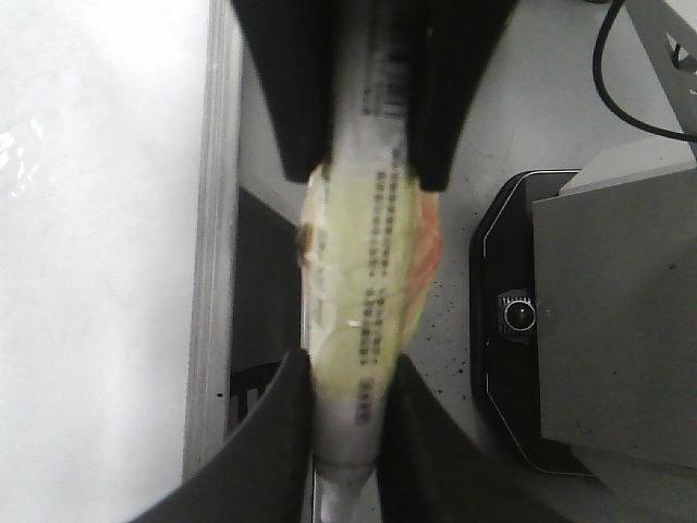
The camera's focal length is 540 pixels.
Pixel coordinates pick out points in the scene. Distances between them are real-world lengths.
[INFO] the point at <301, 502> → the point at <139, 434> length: 185 millimeters
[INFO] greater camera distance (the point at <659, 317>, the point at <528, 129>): the point at <528, 129>
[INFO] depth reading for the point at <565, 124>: 1080 millimeters
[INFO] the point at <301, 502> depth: 78 millimeters
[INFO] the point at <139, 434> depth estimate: 235 millimeters
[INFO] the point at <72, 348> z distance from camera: 221 millimeters
